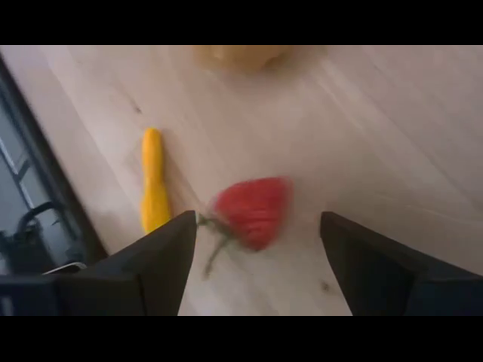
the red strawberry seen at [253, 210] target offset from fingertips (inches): 0.2 left, 0.1 up and 0.1 forward
